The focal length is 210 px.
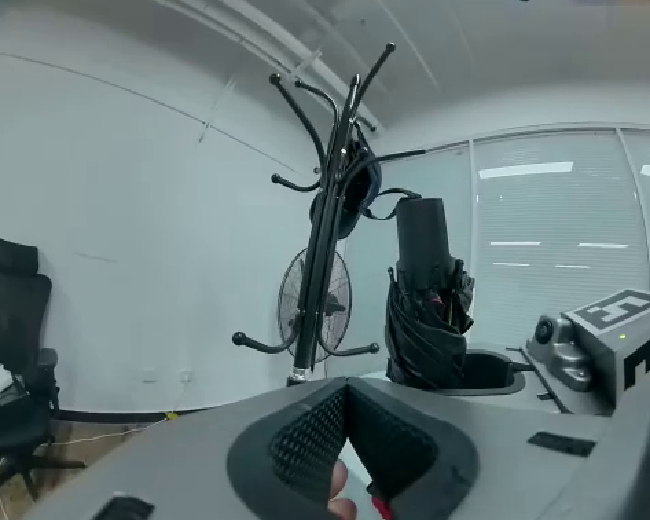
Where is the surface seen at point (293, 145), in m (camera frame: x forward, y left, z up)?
(1.923, 0.329, 1.131)

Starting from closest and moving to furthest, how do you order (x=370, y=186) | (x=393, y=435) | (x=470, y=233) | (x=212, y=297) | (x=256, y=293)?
(x=393, y=435), (x=370, y=186), (x=470, y=233), (x=212, y=297), (x=256, y=293)

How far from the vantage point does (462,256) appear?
1.196 m

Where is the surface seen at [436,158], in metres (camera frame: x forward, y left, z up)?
(1.470, -0.892, 0.850)

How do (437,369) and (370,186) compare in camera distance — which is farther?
(370,186)

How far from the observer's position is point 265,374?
1.714 m

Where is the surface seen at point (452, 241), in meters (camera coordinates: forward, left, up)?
(1.264, -0.875, 0.137)

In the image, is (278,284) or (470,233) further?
(278,284)

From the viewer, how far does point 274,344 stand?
1790 millimetres

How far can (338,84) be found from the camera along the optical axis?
57.75 inches

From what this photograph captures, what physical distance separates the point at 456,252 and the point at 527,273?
1.535 ft

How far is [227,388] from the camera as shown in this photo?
1.461 metres

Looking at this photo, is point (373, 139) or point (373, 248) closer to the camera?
point (373, 248)

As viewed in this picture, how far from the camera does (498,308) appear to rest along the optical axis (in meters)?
0.964

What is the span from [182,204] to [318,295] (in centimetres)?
140.7

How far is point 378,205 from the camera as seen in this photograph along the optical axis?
1.809 meters

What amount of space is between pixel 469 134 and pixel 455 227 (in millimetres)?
823

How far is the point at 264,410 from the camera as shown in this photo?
0.064 m

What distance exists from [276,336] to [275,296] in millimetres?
369

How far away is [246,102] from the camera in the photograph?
1554 millimetres

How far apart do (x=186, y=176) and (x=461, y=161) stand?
2013 mm

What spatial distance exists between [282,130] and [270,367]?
2.218 meters

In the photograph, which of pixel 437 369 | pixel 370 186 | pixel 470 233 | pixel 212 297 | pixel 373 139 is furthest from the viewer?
pixel 373 139
